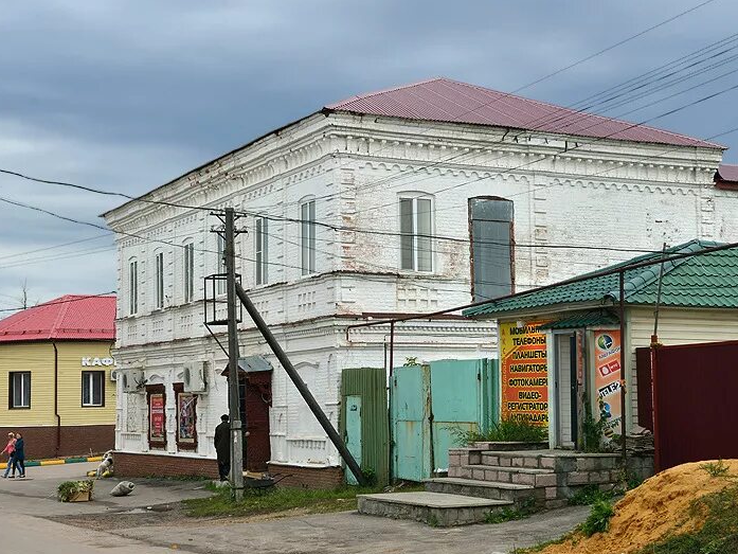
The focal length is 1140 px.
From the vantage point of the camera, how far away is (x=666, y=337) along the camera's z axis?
1859cm

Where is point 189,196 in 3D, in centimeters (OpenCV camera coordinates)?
(-501, -224, 3179)

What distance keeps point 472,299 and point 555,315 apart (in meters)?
6.49

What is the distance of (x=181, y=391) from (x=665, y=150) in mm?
14976

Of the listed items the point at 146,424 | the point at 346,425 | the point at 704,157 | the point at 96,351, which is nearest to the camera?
the point at 346,425

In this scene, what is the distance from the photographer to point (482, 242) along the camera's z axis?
26.4 metres

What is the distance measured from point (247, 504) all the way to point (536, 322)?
660cm

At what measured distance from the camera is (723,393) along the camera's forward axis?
52.8ft

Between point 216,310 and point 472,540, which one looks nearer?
point 472,540

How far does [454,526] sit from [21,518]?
986 centimetres

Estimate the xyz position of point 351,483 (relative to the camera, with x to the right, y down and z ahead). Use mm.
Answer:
(-379, 4350, 23965)

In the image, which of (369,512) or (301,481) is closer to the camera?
(369,512)

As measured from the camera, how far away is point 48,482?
112 feet

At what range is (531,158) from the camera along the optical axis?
88.6 ft

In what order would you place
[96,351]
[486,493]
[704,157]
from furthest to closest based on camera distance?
[96,351] → [704,157] → [486,493]

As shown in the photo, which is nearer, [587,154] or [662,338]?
[662,338]

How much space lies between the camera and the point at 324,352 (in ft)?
82.4

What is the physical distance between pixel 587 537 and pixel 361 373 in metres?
11.8

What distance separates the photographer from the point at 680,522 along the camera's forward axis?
11.2 metres

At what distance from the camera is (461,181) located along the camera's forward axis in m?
26.3

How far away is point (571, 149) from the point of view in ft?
89.8

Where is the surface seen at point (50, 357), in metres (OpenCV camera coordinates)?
(-13.96, 3.52, 49.80)

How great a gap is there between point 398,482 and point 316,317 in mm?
4379
